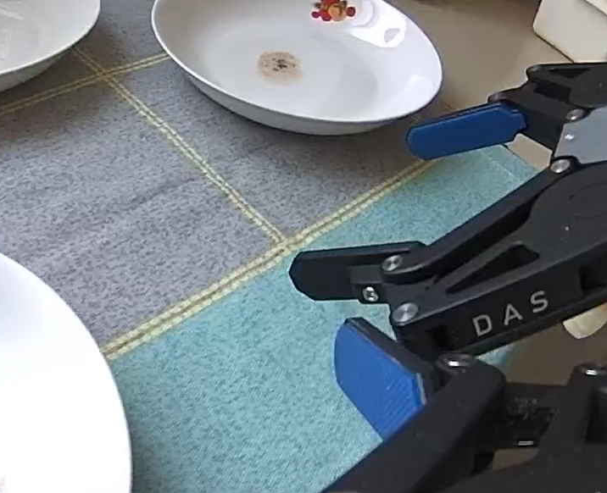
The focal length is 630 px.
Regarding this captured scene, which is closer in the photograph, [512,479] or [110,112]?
[512,479]

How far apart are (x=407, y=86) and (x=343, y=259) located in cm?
21.2

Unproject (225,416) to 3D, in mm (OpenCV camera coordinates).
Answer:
(-27, 64, 232)

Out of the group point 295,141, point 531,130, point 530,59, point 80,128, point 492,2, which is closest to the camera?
point 531,130

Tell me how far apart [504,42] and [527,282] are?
1.413 feet

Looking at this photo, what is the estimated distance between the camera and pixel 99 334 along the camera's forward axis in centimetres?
24.0

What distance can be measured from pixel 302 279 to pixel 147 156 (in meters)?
0.136

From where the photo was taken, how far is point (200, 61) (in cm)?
37.7

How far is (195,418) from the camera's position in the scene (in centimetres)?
22.7

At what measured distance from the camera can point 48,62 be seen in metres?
0.302

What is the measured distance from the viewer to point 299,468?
224 mm

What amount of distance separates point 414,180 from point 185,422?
7.65 inches

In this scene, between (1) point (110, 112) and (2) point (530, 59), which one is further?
(2) point (530, 59)

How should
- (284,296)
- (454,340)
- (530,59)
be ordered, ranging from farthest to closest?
1. (530,59)
2. (284,296)
3. (454,340)

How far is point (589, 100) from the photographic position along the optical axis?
0.219m

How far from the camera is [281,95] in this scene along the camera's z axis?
0.371m

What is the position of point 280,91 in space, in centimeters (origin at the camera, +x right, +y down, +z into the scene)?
(-1.3, -9.2, 37.3)

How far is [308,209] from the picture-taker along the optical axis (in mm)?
316

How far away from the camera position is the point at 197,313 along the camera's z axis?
25.9cm

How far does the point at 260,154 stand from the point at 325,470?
17.5cm

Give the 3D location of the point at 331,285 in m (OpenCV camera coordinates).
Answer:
(0.009, 0.013, 0.213)

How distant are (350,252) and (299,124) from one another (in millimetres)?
136

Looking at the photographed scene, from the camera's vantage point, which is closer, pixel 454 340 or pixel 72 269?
pixel 454 340
